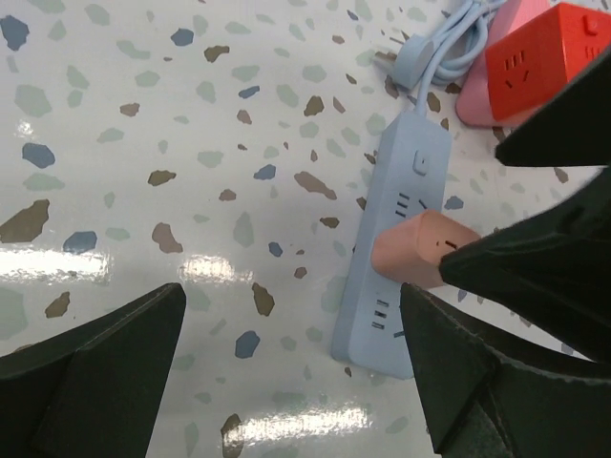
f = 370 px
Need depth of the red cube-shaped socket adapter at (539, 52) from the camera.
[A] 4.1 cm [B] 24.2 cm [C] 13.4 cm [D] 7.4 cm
[B]
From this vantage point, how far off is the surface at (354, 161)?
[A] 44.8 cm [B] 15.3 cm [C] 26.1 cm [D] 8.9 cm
[C]
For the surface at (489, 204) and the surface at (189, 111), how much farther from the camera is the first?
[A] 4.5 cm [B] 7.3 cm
[B]
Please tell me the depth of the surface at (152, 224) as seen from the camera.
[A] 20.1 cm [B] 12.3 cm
[A]
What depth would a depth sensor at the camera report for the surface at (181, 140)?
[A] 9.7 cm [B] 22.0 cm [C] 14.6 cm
[B]
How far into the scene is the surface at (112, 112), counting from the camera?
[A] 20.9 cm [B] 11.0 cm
[A]
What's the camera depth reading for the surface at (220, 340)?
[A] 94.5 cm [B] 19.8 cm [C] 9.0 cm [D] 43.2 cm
[B]
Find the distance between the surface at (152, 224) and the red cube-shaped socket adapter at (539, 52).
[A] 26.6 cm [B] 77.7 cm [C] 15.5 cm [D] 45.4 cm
[A]
